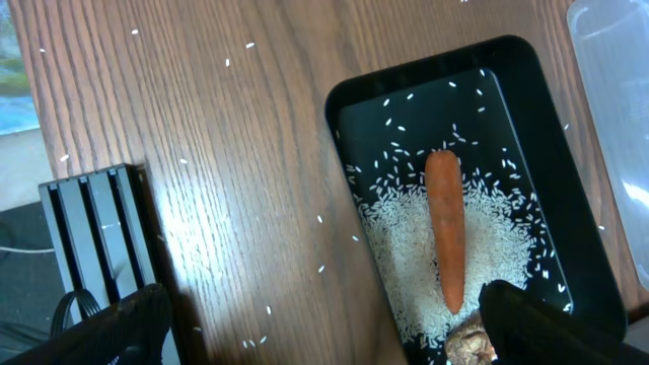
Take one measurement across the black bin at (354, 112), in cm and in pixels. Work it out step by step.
Actual size ≈ 17.8 cm
Opposite edges: (369, 245), (578, 175)
Size in pixels = √((578 - 369)² + (245 - 175)²) = 220 px
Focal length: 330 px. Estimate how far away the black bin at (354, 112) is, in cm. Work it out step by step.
Depth = focal length × actual size / size in pixels = 330 × 17.8 / 220 = 26.7 cm
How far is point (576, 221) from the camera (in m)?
0.27
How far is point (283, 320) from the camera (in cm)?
26.5
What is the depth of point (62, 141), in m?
0.25
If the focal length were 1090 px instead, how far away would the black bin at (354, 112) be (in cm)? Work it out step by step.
Depth = focal length × actual size / size in pixels = 1090 × 17.8 / 220 = 88.2 cm
